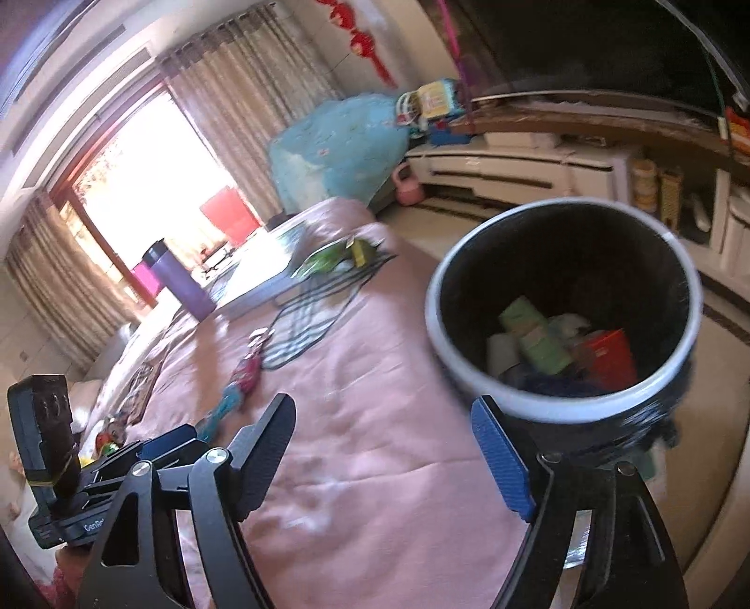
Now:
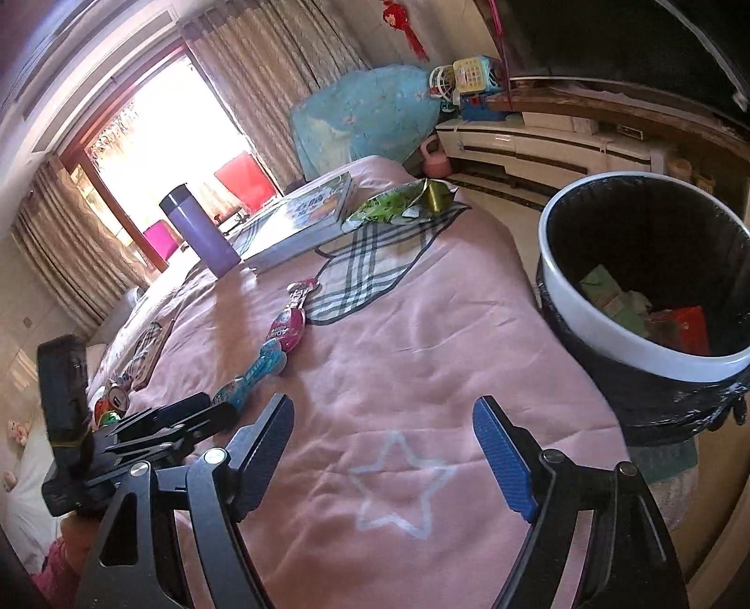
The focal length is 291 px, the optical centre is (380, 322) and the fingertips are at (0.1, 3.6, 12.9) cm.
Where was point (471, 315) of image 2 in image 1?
[371, 363]
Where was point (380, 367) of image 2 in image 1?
[306, 405]
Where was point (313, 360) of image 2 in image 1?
[262, 399]
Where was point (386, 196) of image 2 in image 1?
[325, 251]
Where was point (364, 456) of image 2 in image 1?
[289, 474]
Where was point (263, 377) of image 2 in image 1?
[226, 414]
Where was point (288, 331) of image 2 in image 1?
[245, 376]
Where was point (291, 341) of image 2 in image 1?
[247, 384]
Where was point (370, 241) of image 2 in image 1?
[312, 292]
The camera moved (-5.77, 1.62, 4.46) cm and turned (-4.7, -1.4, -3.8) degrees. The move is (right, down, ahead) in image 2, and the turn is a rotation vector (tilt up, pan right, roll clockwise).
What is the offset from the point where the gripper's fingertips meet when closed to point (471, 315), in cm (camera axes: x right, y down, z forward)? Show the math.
In image 1: (371, 363)
Lens distortion: small
Corrected for the turn = (371, 363) rotated by (4.7, 1.4, 3.8) degrees = (376, 338)
Disparity in x = 376 - 471 = -95 px
Pixels from centre = 376 - 380 = -4 px
Depth = (focal length · move right - pixels from centre · move ahead) / disparity = (291 · (-5.77) - (-4) · 4.46) / (-95) = (-1679.07 - (-17.84)) / (-95) = -1661.23 / (-95) = 17.5 cm
Right of the camera ≈ 5.7 cm
Down from the camera ≈ -0.4 cm
Offset = (right, down, depth) - fingertips = (5.7, -0.4, 17.5) - (0.1, 3.6, 12.9) = (5.6, -4.0, 4.6) cm
Between the fingers? no
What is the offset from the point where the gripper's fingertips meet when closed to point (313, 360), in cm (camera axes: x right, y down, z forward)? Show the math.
In image 1: (262, 399)
Lens distortion: too large to triangulate
Depth by eye ≈ 21.2 cm
Right of the camera = (x - centre x) · depth / focal length = (313 - 380) · 21.2 / 291 = -4.9 cm
Down from the camera = (y - centre y) · depth / focal length = (360 - 322) · 21.2 / 291 = 2.8 cm
Offset = (right, down, depth) - fingertips = (-4.9, 2.8, 21.2) - (0.1, 3.6, 12.9) = (-5.0, -0.8, 8.3) cm
Between the fingers? no
